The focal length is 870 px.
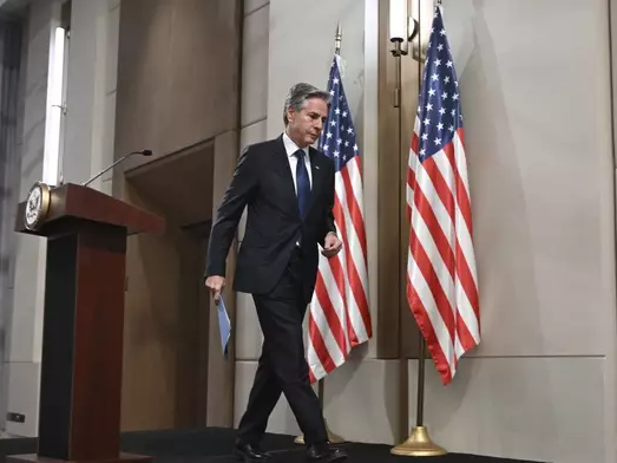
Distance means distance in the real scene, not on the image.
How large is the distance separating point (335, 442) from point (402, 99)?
5.99 ft

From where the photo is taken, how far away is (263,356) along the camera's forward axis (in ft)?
10.8

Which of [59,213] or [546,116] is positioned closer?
[59,213]

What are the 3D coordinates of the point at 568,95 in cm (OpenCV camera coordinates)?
(113, -60, 381)

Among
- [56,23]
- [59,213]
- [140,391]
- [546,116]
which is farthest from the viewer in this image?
[56,23]

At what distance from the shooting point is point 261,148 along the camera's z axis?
3.42 meters

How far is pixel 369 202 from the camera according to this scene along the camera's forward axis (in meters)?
4.60

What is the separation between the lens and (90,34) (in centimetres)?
767

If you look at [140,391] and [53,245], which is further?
[140,391]

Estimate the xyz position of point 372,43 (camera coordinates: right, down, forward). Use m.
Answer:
(0.35, -1.03, 4.74)

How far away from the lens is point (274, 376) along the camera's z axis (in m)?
3.30

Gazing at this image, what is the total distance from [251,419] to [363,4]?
2550 mm

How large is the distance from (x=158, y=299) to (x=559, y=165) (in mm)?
3932

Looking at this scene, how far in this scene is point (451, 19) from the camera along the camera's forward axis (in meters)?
4.43

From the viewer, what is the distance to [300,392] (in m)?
3.12

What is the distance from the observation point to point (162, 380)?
6.86 m

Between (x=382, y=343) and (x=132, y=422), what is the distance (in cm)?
299

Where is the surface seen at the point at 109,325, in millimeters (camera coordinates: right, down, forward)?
(-702, 330, 3034)

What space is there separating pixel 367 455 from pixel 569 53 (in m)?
1.98

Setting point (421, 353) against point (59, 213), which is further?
point (421, 353)

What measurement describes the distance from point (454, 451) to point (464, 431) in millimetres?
108

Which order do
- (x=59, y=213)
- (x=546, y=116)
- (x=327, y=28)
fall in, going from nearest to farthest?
(x=59, y=213) < (x=546, y=116) < (x=327, y=28)

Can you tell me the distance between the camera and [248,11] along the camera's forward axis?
5.95m
